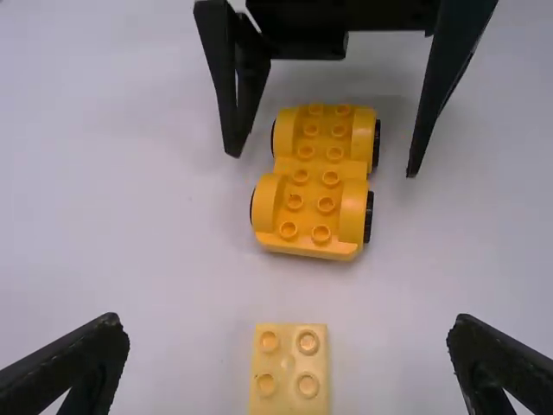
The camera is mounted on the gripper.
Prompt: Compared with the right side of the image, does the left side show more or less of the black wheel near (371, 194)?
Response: less

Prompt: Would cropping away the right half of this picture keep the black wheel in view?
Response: no

